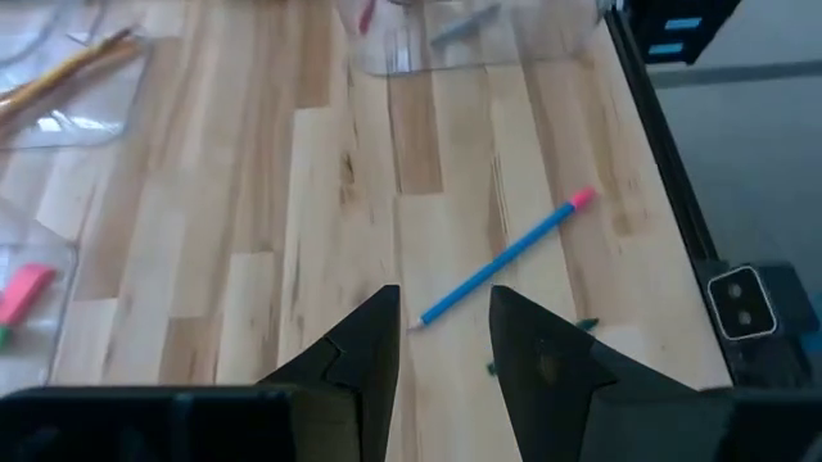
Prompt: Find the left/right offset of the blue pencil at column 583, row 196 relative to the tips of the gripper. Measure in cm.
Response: right: 12.6 centimetres

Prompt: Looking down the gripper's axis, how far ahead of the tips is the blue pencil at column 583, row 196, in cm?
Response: around 23.1 centimetres

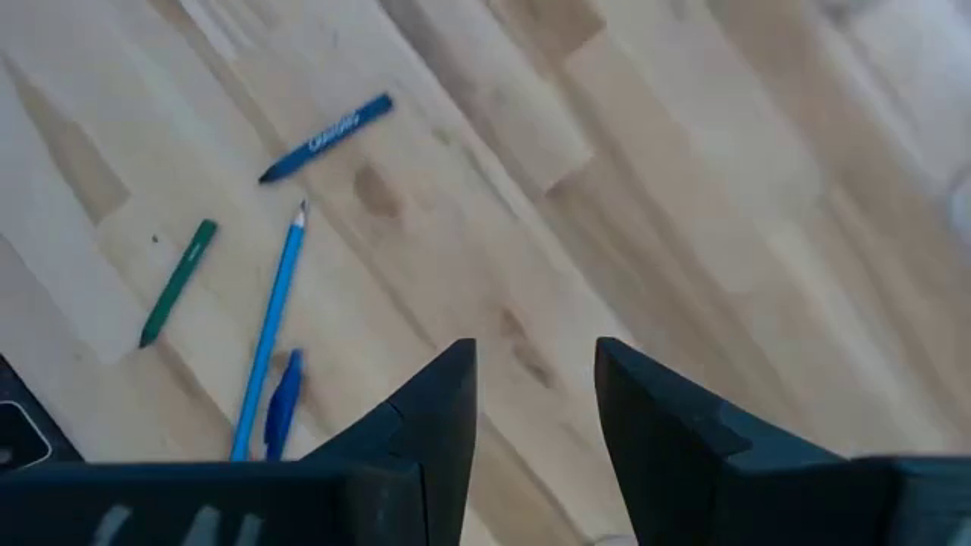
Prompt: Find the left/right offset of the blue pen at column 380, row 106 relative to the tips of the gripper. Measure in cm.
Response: left: 7.4 centimetres

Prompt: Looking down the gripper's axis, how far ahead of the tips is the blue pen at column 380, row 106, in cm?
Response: around 18.8 centimetres

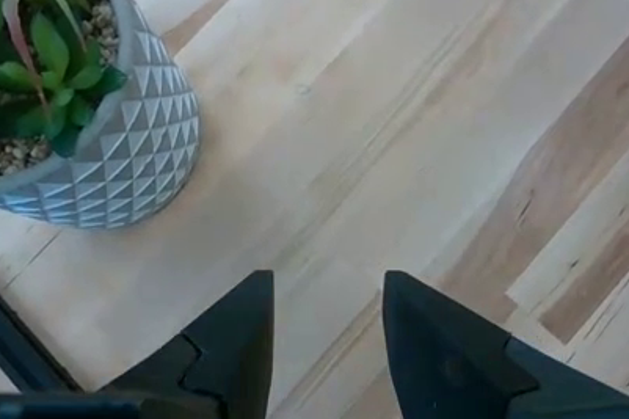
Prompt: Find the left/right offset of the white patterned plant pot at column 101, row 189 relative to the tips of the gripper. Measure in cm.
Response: left: 10.7 centimetres

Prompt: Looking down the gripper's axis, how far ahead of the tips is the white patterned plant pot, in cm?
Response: around 14.8 centimetres

